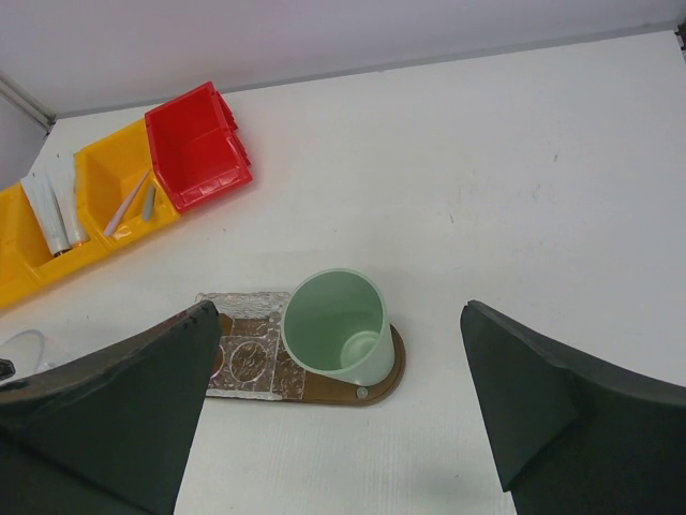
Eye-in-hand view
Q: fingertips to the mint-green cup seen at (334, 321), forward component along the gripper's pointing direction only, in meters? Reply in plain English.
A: The remaining forward travel before the fingers are even with the mint-green cup seen at (334, 321) is 0.132 m.
